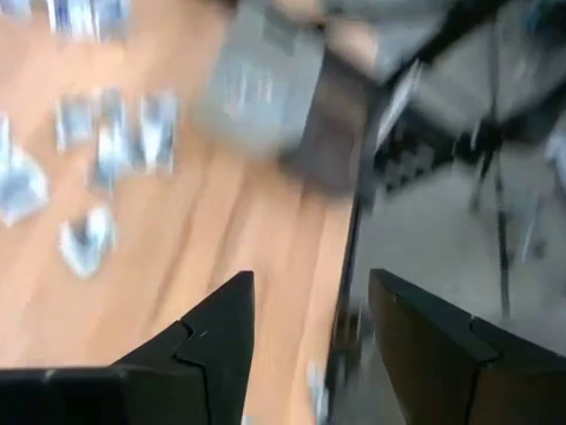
The actual distance between the point at (256, 146) and the point at (512, 220) is close to 220.5 cm.
The straight-line distance between the point at (223, 133) and the point at (361, 184) is 25.0 cm.
The point at (256, 146) is at a depth of 49.5 cm.
The direct distance between the point at (242, 113) and the point at (156, 24) works out to 17.4 cm.
Along the camera's viewing axis, the point at (223, 133) is 49.1 cm out.
Between the point at (361, 184) and the point at (192, 223), the one that lies farther from the camera is the point at (361, 184).
